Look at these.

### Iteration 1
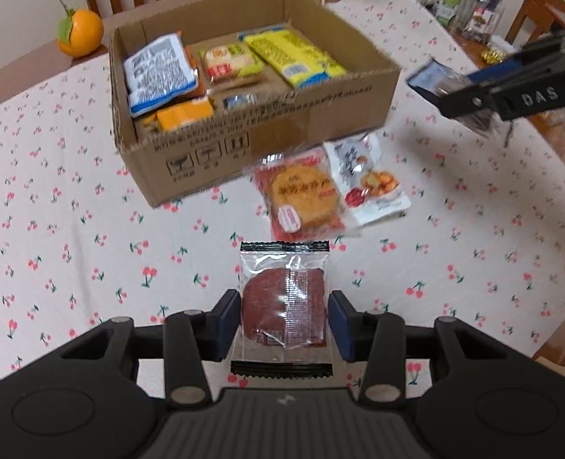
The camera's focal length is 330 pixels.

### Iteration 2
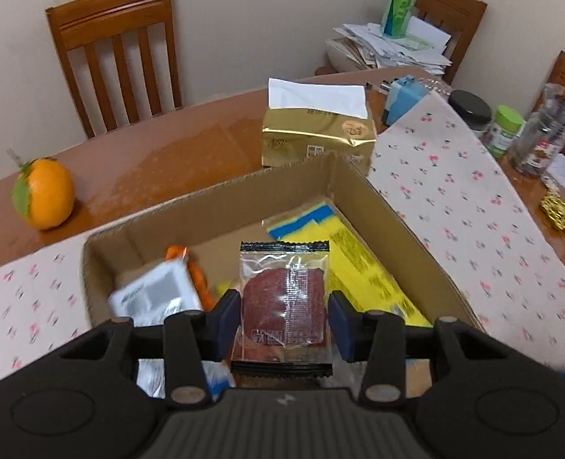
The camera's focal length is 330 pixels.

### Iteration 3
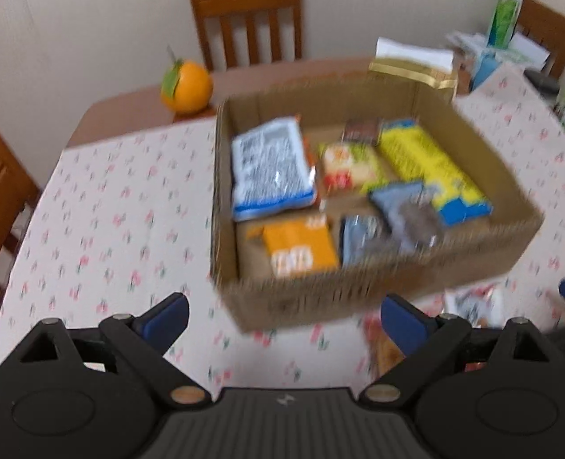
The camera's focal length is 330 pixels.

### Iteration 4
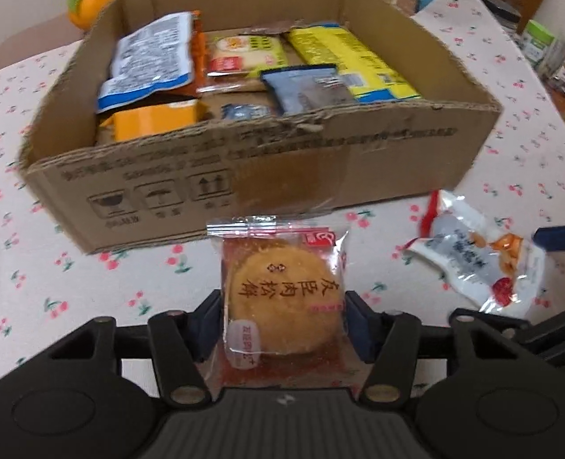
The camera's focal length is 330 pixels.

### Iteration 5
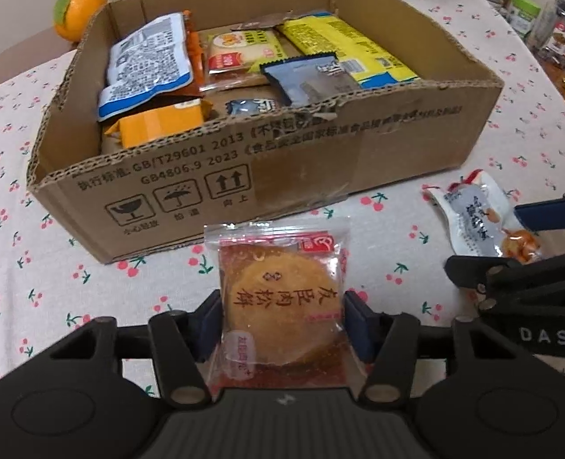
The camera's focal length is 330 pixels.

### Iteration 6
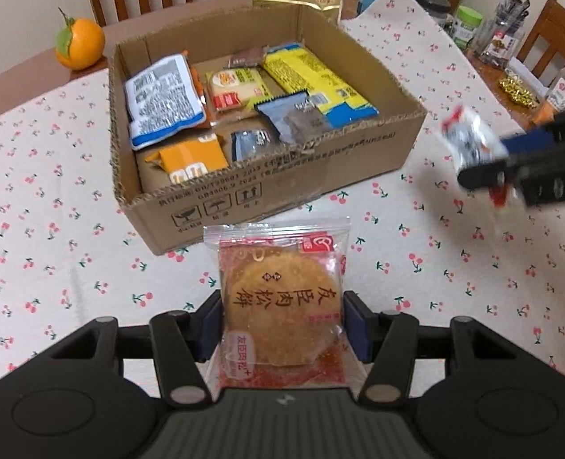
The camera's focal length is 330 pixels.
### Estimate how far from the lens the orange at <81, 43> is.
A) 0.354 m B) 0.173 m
A

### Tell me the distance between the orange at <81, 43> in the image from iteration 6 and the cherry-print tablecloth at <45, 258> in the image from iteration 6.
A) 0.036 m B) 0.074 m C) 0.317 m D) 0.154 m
C

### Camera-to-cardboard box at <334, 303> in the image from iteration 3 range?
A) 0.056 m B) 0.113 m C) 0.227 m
C

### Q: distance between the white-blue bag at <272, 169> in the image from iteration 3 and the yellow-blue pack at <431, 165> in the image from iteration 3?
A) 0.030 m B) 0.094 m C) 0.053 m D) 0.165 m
D

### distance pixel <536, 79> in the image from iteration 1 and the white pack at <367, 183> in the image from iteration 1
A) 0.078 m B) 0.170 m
B

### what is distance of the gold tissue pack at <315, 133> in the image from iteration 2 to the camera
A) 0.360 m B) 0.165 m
A

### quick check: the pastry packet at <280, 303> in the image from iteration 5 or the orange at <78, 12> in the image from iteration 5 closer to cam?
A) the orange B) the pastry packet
B

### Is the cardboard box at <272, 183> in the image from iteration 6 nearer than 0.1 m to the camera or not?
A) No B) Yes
A

